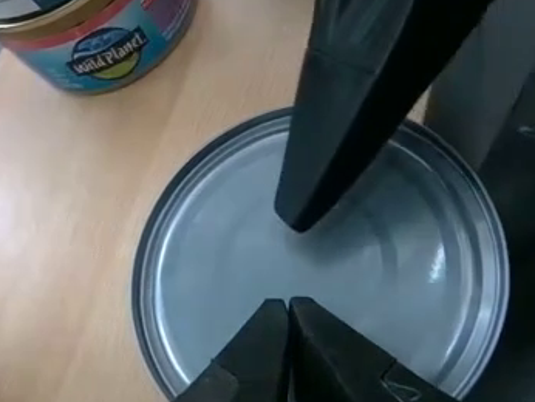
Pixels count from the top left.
### How far is the plain silver-topped tin @ (399, 260) from the end effector fingertips? Report lengths in centimetres.
3.0 cm.

